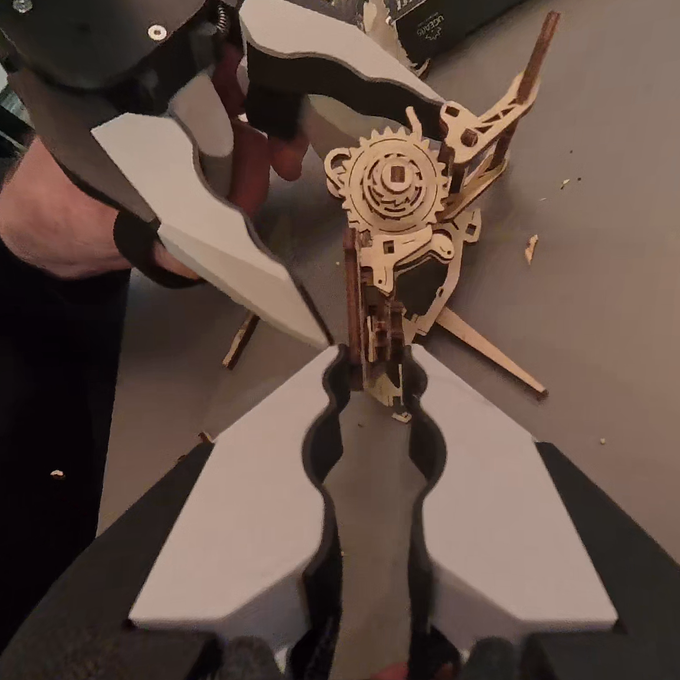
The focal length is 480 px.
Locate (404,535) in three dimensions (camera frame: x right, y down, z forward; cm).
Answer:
(2.2, 6.5, 14.8)

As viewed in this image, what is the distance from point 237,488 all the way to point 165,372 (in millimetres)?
209

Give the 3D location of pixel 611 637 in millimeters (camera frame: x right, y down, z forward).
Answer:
(36, 39, 55)

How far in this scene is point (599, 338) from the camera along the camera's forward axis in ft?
0.46

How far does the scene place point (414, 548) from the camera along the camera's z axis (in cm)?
8.3

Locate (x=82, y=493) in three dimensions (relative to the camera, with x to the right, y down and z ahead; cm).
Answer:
(-14.6, 9.2, 27.7)

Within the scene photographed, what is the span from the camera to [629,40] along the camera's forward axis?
0.18 metres

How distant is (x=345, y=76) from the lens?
192 millimetres

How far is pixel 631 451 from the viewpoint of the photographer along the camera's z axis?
12.1 cm

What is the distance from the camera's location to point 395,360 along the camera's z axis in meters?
0.15

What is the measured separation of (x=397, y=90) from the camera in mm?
188

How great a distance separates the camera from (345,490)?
170 millimetres

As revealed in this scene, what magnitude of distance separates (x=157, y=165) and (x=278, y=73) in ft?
0.20

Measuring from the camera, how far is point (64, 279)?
282 mm
